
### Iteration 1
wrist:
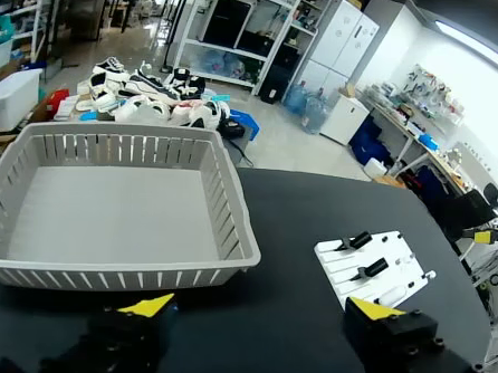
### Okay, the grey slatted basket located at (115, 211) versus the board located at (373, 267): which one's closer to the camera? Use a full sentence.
Between the grey slatted basket located at (115, 211) and the board located at (373, 267), the one that comes first in depth is the grey slatted basket.


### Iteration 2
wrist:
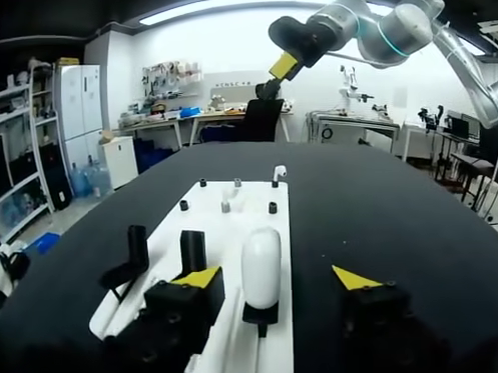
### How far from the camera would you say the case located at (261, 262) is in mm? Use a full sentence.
Measured from the camera, the case located at (261, 262) is 112 millimetres away.

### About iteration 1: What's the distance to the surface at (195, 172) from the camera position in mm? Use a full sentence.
Looking through the camera, the surface at (195, 172) is about 411 millimetres away.

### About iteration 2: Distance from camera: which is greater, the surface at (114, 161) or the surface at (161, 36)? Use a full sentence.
Of the pair the surface at (114, 161) and the surface at (161, 36), the one farther out is the surface at (161, 36).


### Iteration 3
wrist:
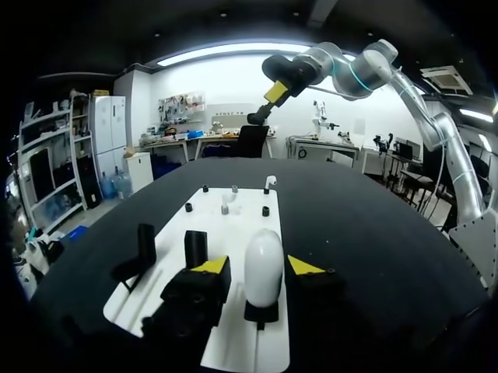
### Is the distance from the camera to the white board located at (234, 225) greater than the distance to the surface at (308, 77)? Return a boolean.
False


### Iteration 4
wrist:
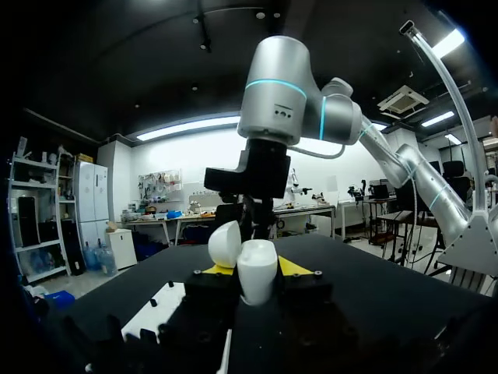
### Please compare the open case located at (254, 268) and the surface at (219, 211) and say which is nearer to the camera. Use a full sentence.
Looking at the open case located at (254, 268) and the surface at (219, 211), what sits nearer the lens is the open case located at (254, 268).

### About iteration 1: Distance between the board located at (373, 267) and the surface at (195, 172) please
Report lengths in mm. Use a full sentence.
The vector from the board located at (373, 267) to the surface at (195, 172) has a length of 351 millimetres.

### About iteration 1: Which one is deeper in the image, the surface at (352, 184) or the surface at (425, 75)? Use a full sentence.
Checking the surface at (425, 75) against the surface at (352, 184), the farther from the camera turns out to be the surface at (425, 75).

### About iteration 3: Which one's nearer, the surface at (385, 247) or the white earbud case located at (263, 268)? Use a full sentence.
Of the white earbud case located at (263, 268) and the surface at (385, 247), the one nearer the lens is the white earbud case located at (263, 268).

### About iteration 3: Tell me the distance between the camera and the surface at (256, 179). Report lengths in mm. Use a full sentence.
In camera coordinates, the surface at (256, 179) has a depth of 420 millimetres.

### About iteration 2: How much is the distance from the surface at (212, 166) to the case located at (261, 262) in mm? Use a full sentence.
A straight line from the surface at (212, 166) to the case located at (261, 262) would be 390 millimetres long.

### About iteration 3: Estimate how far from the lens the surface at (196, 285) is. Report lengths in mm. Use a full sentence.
The estimated depth of the surface at (196, 285) from the camera is 65 millimetres.

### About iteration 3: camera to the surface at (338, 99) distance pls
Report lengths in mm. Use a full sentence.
The camera sees the surface at (338, 99) at a depth of 2472 millimetres.

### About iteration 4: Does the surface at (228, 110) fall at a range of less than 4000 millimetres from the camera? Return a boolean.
True

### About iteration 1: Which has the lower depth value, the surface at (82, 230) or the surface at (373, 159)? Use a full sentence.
Looking at the surface at (82, 230) and the surface at (373, 159), what sits nearer the lens is the surface at (82, 230).

